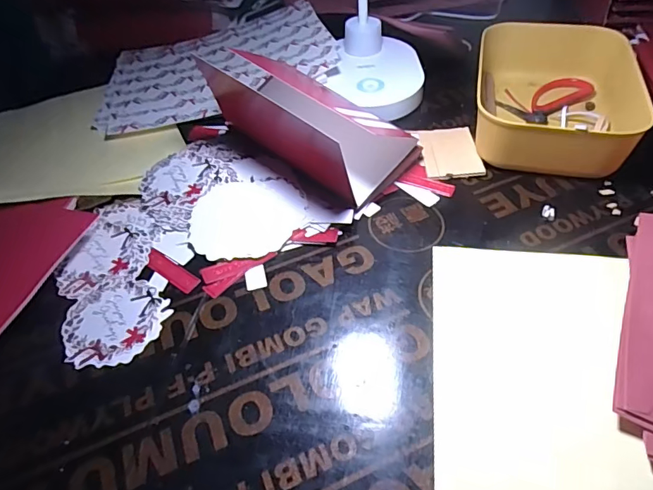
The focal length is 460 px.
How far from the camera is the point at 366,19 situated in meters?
0.526

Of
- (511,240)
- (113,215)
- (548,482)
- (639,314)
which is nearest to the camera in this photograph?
(548,482)

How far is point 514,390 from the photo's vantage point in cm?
29.4

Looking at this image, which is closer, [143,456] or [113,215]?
[143,456]

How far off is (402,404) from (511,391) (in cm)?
7.1

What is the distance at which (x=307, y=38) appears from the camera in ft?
1.804

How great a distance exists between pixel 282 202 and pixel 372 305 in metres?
0.123

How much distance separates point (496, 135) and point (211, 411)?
31.4cm

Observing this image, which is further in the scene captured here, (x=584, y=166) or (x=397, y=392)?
(x=584, y=166)

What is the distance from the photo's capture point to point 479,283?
34.8 cm

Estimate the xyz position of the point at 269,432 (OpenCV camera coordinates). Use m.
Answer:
(-0.035, 0.114, 0.283)

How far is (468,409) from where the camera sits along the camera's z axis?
28.5 cm

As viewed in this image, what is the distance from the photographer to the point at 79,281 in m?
0.372

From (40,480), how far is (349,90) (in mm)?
417

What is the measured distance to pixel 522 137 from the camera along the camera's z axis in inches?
15.01

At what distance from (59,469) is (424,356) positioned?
23.2cm

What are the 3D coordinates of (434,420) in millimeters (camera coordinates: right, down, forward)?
(65, 105, 279)

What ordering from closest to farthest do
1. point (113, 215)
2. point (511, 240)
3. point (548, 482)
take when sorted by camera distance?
1. point (548, 482)
2. point (511, 240)
3. point (113, 215)

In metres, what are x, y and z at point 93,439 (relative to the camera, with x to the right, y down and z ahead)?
(-0.142, 0.119, 0.286)

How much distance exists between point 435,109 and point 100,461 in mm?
435

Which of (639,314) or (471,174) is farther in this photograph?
(471,174)

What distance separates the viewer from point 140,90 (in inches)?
22.16

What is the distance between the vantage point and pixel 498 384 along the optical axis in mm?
297
